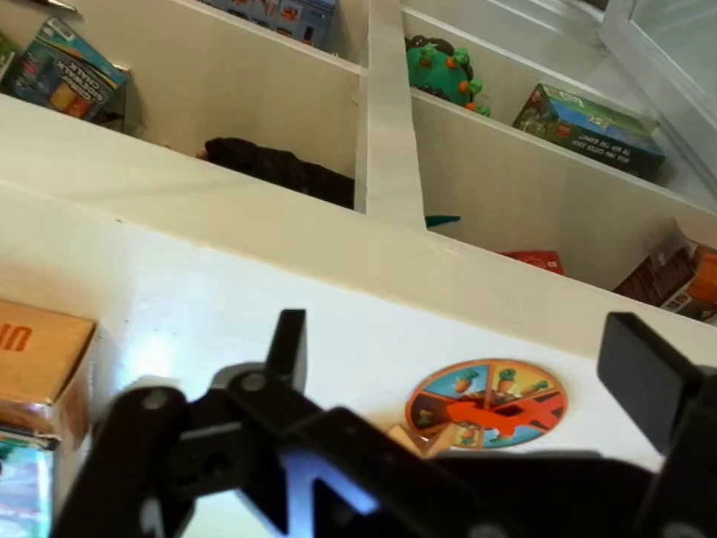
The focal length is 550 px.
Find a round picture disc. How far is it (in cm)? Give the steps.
Location: (495, 398)
Edges: (407, 404), (566, 404)
Size in pixels = 566 − 407 = 159 px
Real size ≈ 9.5 cm
Depth = focal length × real size ÷ size in pixels = 550 × 9.5 ÷ 159 = 32.9 cm
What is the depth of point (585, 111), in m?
0.861
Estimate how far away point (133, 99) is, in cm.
62.1
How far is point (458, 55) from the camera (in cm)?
81.9
